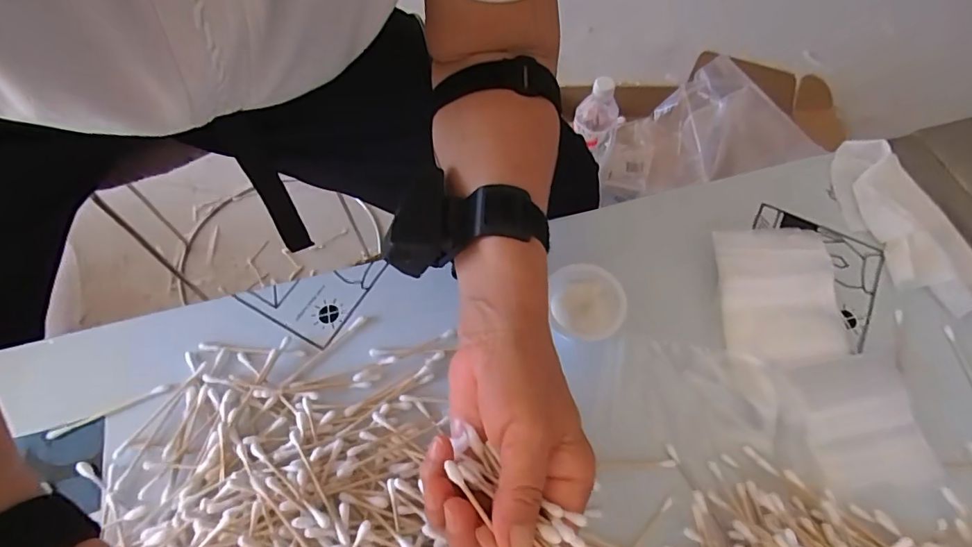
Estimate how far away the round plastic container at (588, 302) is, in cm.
34.3
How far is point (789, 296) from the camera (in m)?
0.333
